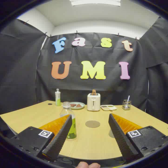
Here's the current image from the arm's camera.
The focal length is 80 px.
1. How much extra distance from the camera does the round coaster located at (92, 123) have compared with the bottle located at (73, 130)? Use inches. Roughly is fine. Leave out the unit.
7
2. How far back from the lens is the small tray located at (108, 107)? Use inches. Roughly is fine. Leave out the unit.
27
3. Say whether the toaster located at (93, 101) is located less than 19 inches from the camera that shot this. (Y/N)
N
